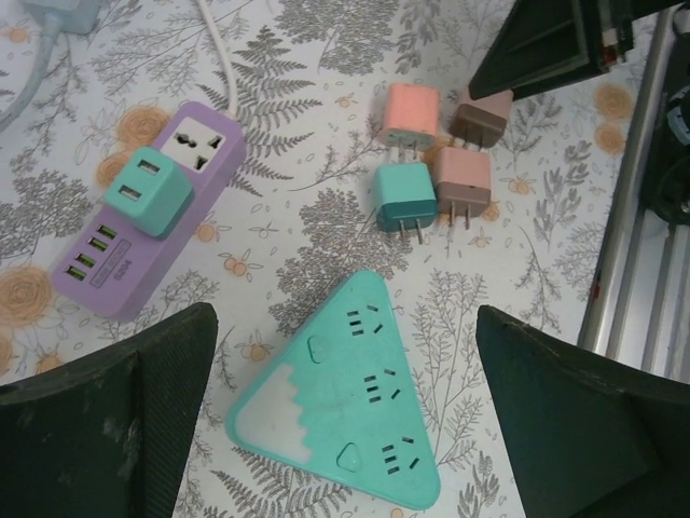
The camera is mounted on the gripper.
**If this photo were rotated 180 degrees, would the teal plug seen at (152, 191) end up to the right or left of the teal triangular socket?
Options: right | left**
right

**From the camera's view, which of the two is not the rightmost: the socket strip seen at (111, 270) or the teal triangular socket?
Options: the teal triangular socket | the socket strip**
the socket strip

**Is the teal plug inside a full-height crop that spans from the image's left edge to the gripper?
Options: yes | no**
yes

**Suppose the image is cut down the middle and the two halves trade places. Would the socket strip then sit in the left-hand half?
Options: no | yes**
no

